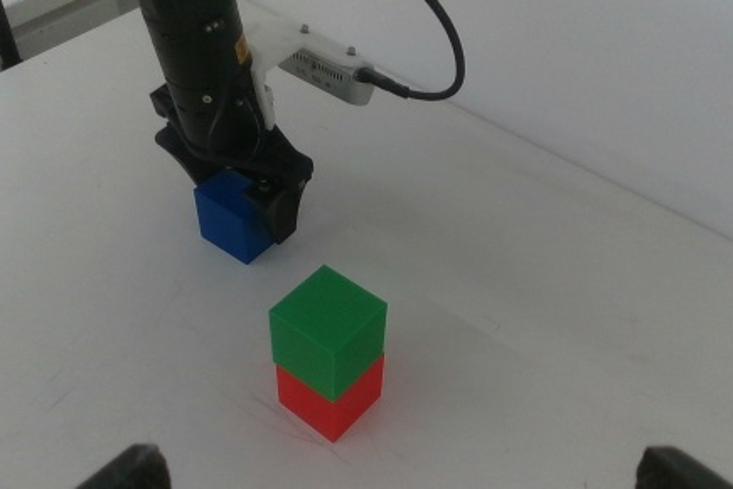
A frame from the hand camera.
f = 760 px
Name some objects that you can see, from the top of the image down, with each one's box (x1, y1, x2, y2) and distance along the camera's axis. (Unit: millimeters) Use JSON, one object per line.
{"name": "green cube", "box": [270, 265, 388, 401], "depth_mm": 439}
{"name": "red cube", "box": [276, 354, 384, 442], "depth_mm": 489}

